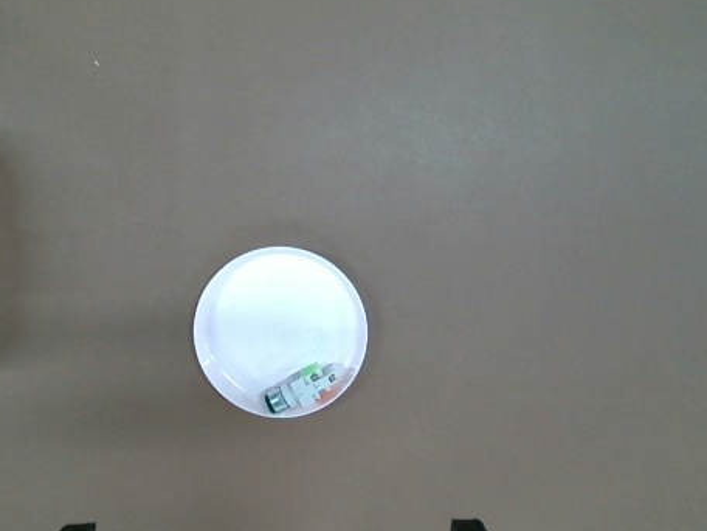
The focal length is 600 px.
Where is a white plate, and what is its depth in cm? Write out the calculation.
Position in the image: (276, 311)
Opposite edges: (194, 332), (366, 332)
Span in the image = 366 - 194 = 172 px
Physical span: about 18.4 cm
Distance from the camera = focal length * physical span / span in the image = 600 * 18.4 / 172 = 64.2 cm
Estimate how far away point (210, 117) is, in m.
0.62
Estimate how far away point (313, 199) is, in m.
0.63
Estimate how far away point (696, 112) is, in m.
0.61
